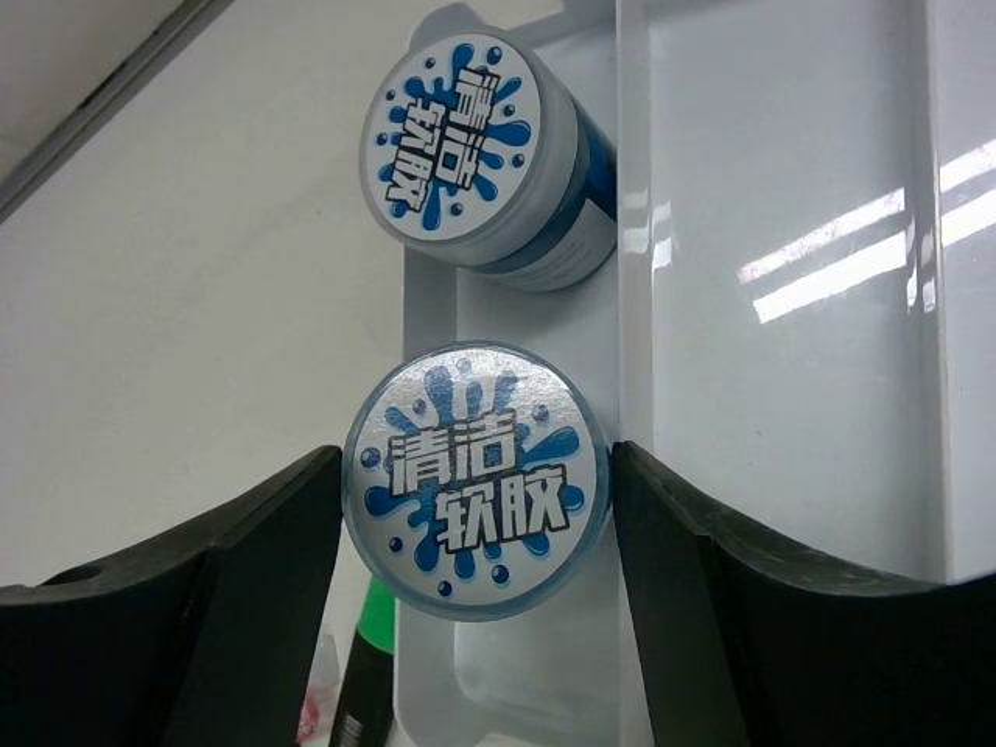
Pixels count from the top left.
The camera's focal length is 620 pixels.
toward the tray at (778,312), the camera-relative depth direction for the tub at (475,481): farther
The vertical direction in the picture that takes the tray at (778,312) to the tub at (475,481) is down.
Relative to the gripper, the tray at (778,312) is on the right.
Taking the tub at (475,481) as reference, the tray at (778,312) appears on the right side in the photo.
